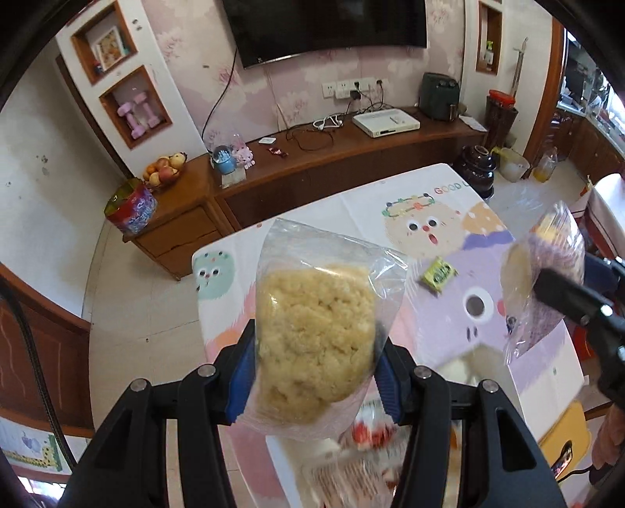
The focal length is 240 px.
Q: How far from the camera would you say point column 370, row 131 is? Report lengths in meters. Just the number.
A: 1.098
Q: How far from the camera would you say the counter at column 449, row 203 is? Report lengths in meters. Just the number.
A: 0.456
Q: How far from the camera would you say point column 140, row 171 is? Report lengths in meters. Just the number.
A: 1.031
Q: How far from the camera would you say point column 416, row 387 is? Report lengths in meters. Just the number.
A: 0.069
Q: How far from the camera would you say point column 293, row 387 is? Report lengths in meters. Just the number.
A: 0.094
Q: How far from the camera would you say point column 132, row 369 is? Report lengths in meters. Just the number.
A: 1.045
